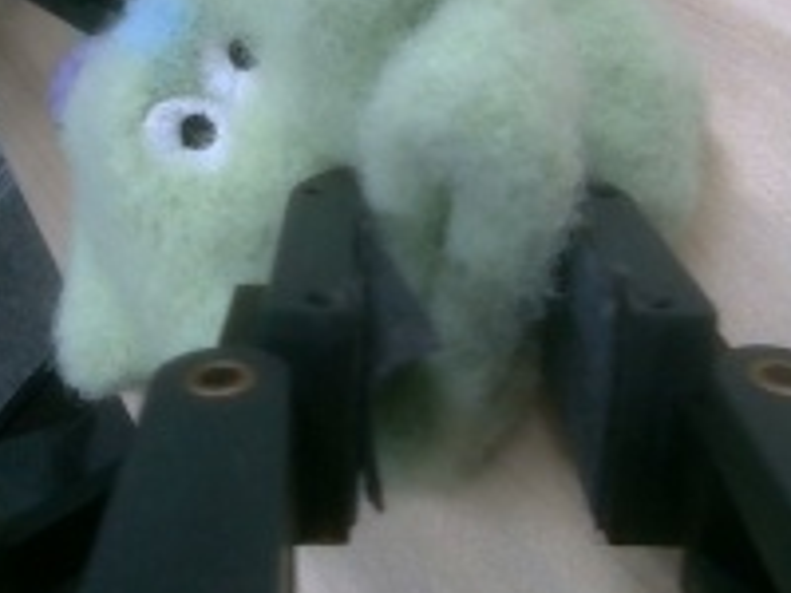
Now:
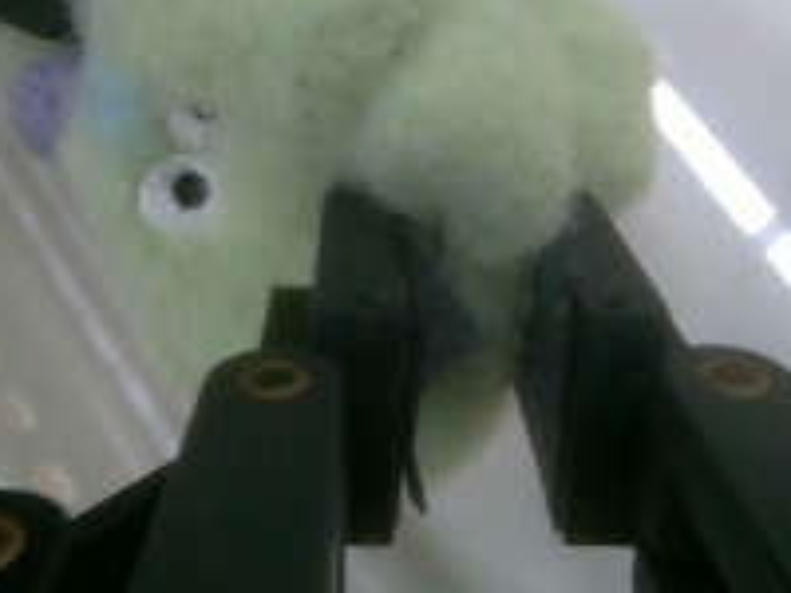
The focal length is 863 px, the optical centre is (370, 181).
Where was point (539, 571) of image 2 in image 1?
out of view
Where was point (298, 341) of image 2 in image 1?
on the gripper
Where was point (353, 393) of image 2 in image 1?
on the gripper
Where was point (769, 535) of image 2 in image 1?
on the gripper
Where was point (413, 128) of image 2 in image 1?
moved
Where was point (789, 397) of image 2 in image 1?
on the gripper
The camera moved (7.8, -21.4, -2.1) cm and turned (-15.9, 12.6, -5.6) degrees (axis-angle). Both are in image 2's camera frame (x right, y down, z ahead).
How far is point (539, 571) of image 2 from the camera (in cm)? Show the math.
Match in image 1: out of view, so can't triangulate
Depth by eye ~ 14.0 cm
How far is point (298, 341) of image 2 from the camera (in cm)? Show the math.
Match in image 1: it moves with the camera, so can't triangulate
Depth by eye ~ 7.6 cm
